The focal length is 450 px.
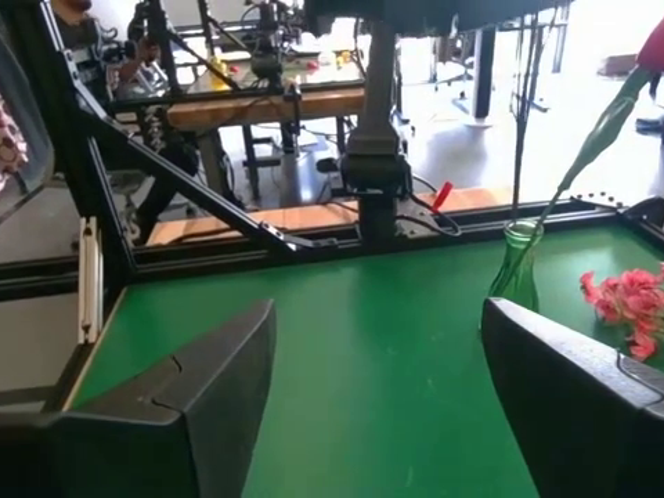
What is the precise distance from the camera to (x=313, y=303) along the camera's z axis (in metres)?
0.551

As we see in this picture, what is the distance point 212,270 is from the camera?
0.624 meters

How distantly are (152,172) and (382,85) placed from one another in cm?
30.3

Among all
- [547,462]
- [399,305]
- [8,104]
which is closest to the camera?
[547,462]

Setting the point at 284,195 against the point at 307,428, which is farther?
the point at 284,195

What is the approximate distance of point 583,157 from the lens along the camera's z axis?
338mm

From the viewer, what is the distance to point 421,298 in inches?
21.36

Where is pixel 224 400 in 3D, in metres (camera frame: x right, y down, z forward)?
(-0.017, 0.024, 0.071)

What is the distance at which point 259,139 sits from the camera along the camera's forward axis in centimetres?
296.8

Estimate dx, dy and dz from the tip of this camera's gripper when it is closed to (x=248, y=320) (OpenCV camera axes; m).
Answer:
(-0.031, -0.003, -0.019)

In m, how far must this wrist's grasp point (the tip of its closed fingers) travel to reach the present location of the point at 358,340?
0.388

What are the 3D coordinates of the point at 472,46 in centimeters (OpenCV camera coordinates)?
(124.2, -179.0, 389.3)

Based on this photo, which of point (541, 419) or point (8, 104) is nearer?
point (541, 419)

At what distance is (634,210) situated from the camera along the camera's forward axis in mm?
638

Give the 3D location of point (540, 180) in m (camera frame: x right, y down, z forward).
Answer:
(1.312, -0.432, 2.772)

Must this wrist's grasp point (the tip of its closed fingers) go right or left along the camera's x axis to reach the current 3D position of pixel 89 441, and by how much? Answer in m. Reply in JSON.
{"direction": "left", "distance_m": 0.036}

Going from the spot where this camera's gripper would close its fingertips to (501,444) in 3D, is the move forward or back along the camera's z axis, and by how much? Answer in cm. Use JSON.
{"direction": "forward", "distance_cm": 25.7}

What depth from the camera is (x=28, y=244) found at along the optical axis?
2516mm

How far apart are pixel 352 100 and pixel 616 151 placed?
2611 mm

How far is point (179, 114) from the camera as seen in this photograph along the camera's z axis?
153.6 cm

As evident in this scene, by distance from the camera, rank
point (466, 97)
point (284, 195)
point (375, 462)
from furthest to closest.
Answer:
point (466, 97)
point (284, 195)
point (375, 462)

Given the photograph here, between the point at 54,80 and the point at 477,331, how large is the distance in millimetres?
525

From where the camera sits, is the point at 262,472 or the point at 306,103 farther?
the point at 306,103

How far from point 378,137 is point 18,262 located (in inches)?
21.31

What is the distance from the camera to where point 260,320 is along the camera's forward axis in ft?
0.299

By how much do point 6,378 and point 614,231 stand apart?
1.907 metres

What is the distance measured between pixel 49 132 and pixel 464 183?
2637 millimetres
